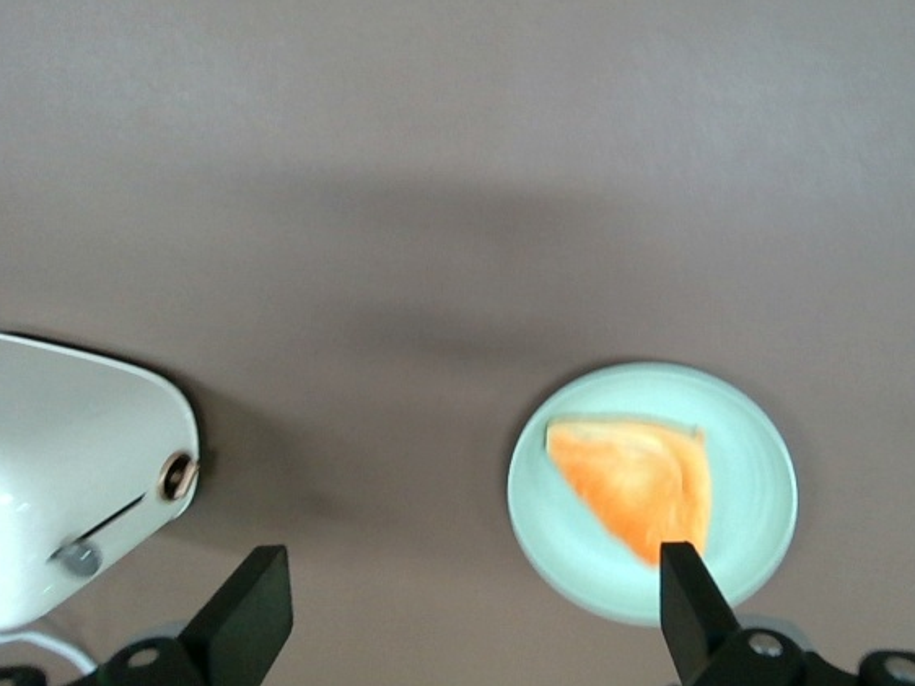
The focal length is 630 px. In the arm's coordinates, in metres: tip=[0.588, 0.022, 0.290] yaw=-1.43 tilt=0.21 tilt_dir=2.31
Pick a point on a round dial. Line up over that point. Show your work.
Round dial: pixel (181, 474)
Going straight down, the gripper lands at: (581, 296)
Gap right in the image: about -0.306 m
Gap up in the image: about -0.136 m
Image right, in the arm's axes = (cos(yaw), sin(yaw)) = (cos(-1.43), sin(-1.43)) = (0.140, -0.990)
Image up, in the arm's axes = (-sin(yaw), cos(yaw)) = (0.990, 0.140)
Move = gap right * image right + gap up * image up = -0.306 * (0.140, -0.990) + (-0.136) * (0.990, 0.140) = (-0.177, 0.284) m
Goal = tip + move = (0.588, 0.022) + (-0.177, 0.284) = (0.411, 0.306) m
Distance to move = sqrt((-0.177)^2 + 0.284^2) = 0.335 m
Lined up to begin with (within 0.02 m)? 0.335 >= 0.02, so no
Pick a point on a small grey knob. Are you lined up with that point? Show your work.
Small grey knob: pixel (80, 553)
Going straight down, the gripper lands at: (581, 296)
Gap right in the image: about -0.291 m
Gap up in the image: about -0.132 m
Image right, in the arm's axes = (cos(yaw), sin(yaw)) = (cos(-1.43), sin(-1.43)) = (0.140, -0.990)
Image up, in the arm's axes = (-sin(yaw), cos(yaw)) = (0.990, 0.140)
Move = gap right * image right + gap up * image up = -0.291 * (0.140, -0.990) + (-0.132) * (0.990, 0.140) = (-0.171, 0.270) m
Goal = tip + move = (0.588, 0.022) + (-0.171, 0.270) = (0.417, 0.292) m
Distance to move = sqrt((-0.171)^2 + 0.270^2) = 0.320 m
Lined up (within 0.02 m)? 0.320 >= 0.02, so no
